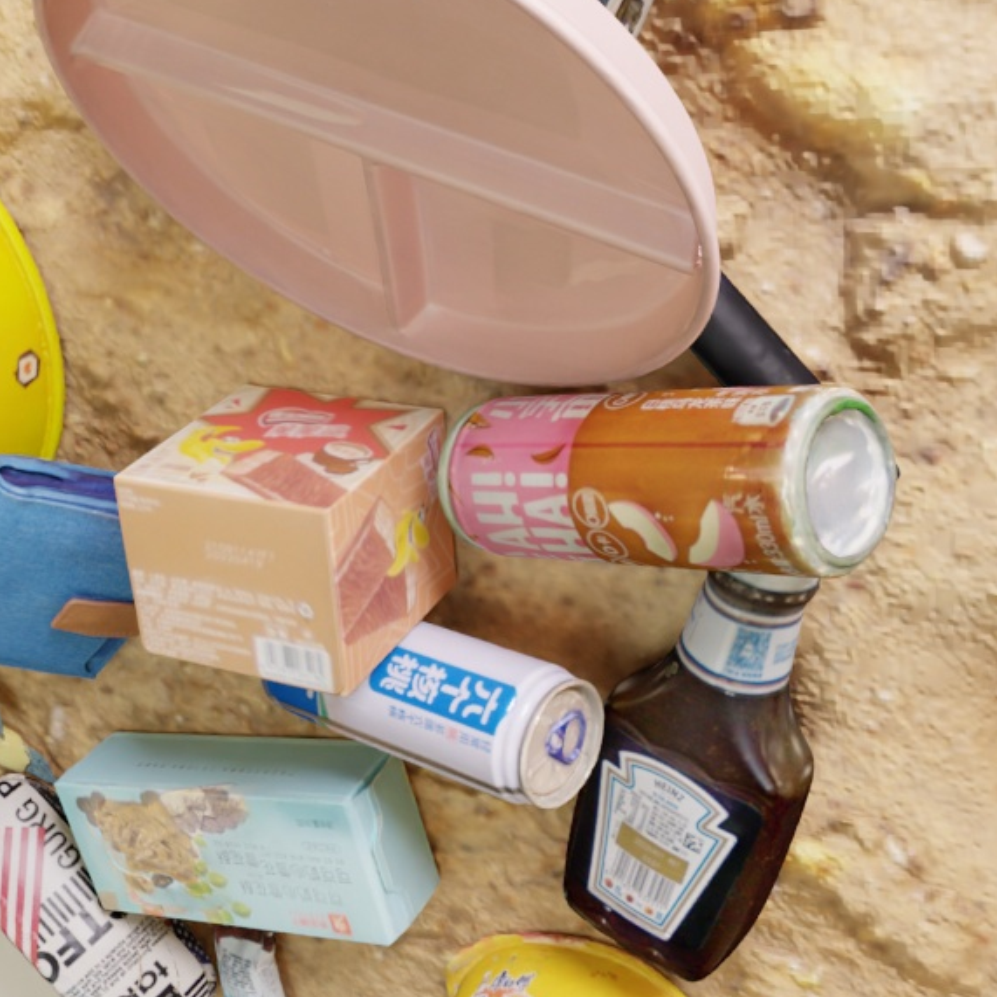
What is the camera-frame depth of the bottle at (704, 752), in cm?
58.5
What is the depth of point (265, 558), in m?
0.573
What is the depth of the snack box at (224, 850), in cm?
73.7
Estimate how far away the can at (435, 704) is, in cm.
62.1
